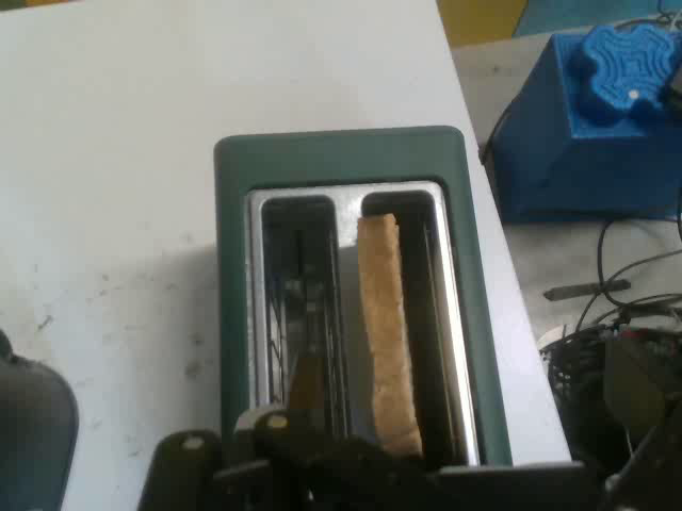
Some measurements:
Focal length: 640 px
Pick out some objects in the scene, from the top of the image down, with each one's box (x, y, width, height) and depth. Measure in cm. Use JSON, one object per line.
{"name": "blue plastic box", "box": [492, 26, 190, 196], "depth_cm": 80.4}
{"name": "bread slice", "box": [357, 214, 65, 243], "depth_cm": 24.8}

